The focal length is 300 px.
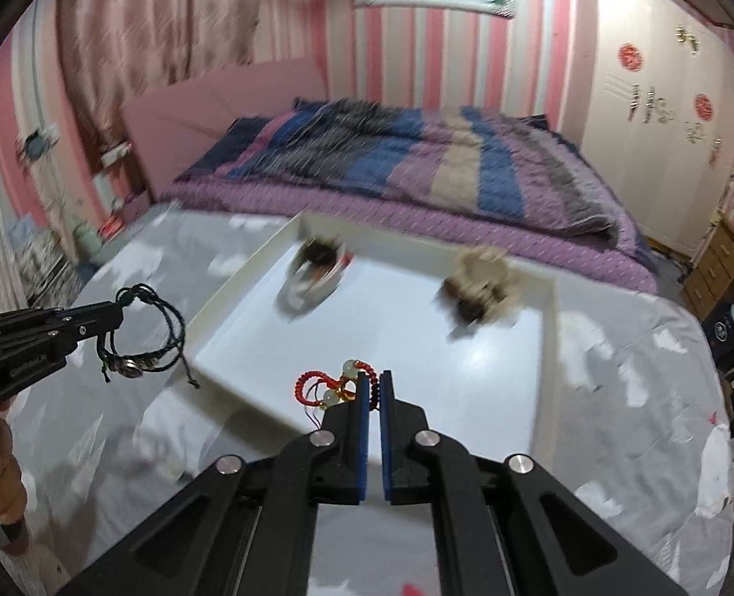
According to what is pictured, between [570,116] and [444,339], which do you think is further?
[570,116]

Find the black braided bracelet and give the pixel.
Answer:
[146,342]

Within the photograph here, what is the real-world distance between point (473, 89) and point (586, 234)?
199.0 centimetres

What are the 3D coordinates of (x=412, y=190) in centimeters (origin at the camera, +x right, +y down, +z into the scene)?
(15.5, -36.9, 98.0)

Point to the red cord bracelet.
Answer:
[332, 383]

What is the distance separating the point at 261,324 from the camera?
0.985 ft

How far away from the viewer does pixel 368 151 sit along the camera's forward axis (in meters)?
1.232

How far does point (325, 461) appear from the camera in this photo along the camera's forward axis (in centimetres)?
7.3

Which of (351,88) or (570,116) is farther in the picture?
(351,88)

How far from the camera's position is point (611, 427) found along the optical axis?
200 millimetres

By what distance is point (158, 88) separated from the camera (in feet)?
3.413

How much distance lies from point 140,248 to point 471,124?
1.930 meters

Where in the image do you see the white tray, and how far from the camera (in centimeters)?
(421, 332), 29.1 centimeters

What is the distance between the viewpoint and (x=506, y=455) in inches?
7.93

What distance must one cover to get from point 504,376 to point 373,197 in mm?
872

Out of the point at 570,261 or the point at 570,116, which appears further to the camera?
the point at 570,116

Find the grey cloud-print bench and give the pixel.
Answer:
(641, 386)

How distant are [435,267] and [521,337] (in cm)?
12.4

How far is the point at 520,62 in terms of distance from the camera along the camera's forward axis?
1686 mm

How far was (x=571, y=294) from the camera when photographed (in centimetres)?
31.9

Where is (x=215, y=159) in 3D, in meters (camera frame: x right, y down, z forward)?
(-0.778, -0.714, 1.298)
